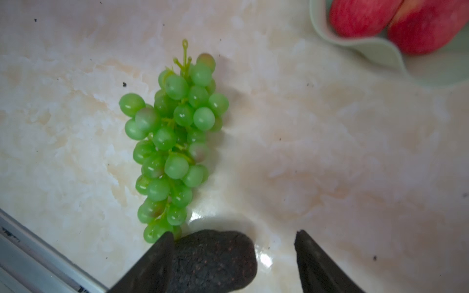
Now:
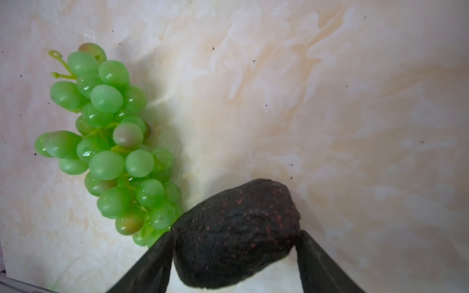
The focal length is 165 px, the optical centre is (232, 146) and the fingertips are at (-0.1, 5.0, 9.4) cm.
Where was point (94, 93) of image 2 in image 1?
[201, 111]
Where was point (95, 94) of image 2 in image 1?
[200, 112]
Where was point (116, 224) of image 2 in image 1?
[145, 203]
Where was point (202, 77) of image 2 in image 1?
[261, 147]
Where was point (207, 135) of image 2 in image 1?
[238, 182]
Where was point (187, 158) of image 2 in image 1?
[212, 182]
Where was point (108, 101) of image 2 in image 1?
[205, 122]
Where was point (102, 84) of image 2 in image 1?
[208, 108]
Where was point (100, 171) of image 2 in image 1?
[171, 168]
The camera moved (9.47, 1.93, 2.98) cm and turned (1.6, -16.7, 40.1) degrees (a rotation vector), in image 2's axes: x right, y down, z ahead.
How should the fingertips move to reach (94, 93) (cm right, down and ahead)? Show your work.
Match in image 1: (201, 111)
Lens distortion: small
With the camera's turn undone = (201, 111) rotated by (-1.6, 16.7, -40.1) degrees = (233, 128)
Parallax in x = 233 − 94 = 139 px
Pixels from centre = 233 − 232 = 1 px
Depth = (focal length × move right − pixels from centre × move ahead) / parallax = (165 × 9.47 − 1 × 2.98) / 139 = (1562.55 − 2.98) / 139 = 1559.57 / 139 = 11.2 cm
Right of the camera ≈ -9.4 cm
Down from the camera ≈ -3.4 cm
Offset = (right, down, depth) − fingertips = (-9.4, -3.4, 11.2) − (-0.1, 5.0, 9.4) = (-9.3, -8.4, 1.8) cm
If I closed now, would that point be between the fingertips? no
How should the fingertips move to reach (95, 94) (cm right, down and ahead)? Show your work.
Match in image 1: (200, 112)
Lens distortion: small
With the camera's turn undone = (200, 112) rotated by (-1.6, 16.7, -40.1) degrees = (232, 129)
Parallax in x = 232 − 95 = 137 px
Pixels from centre = 232 − 232 = 0 px
Depth = (focal length × move right − pixels from centre × move ahead) / parallax = (165 × 9.47 − 0 × 2.98) / 137 = (1562.55 − 0) / 137 = 1562.55 / 137 = 11.4 cm
Right of the camera ≈ -9.6 cm
Down from the camera ≈ -3.3 cm
Offset = (right, down, depth) − fingertips = (-9.6, -3.3, 11.4) − (-0.1, 5.0, 9.4) = (-9.5, -8.3, 2.0) cm
If I closed now, would that point be between the fingertips? no
